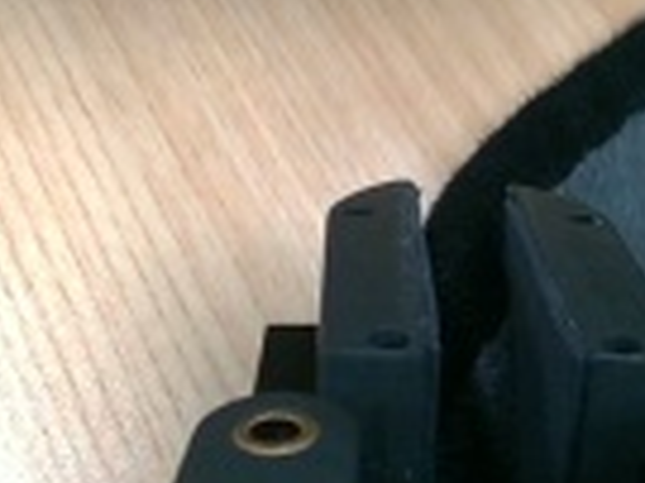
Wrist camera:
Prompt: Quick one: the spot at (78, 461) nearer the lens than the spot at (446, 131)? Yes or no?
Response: yes

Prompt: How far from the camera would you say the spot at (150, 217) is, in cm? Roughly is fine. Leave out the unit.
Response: 13

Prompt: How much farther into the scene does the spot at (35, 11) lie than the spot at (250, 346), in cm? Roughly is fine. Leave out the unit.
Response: 2

